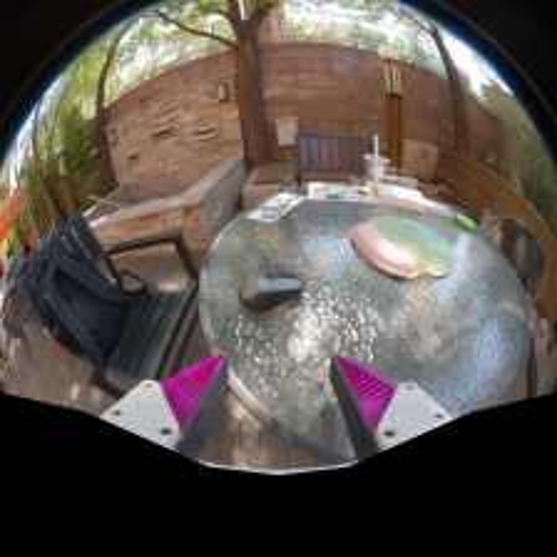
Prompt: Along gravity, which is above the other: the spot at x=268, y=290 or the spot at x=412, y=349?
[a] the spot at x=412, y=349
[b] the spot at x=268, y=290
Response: b

